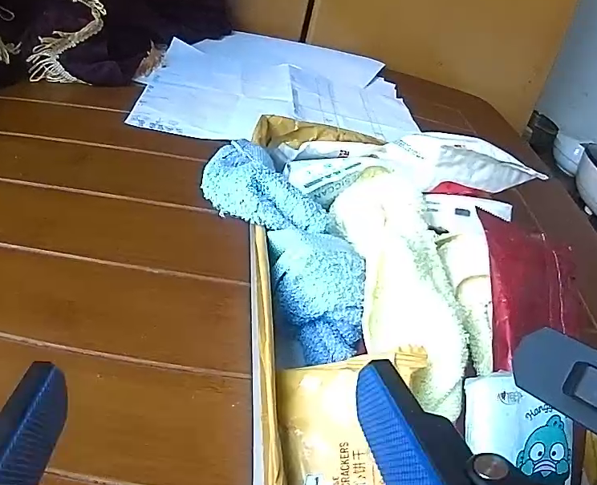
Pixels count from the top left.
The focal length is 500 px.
Input: How far from the camera would you say the point at (58, 135) is in centimeters?
Output: Approximately 35.1 cm.
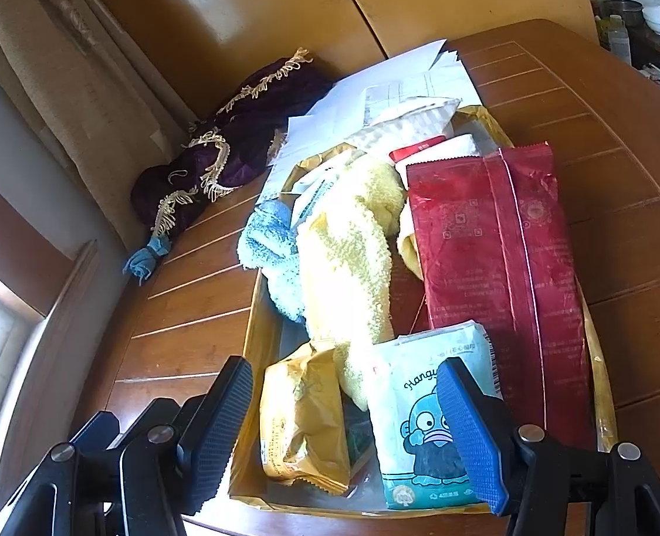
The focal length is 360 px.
Input: How far from the camera would you say the point at (172, 187) is in centimeters?
Output: Approximately 52.6 cm.
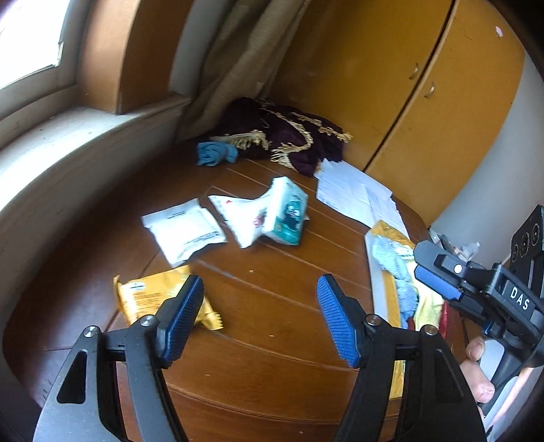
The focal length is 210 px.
Input: How far from the camera would you say the point at (357, 194) is in centimeters?
Output: Approximately 50.7 cm.
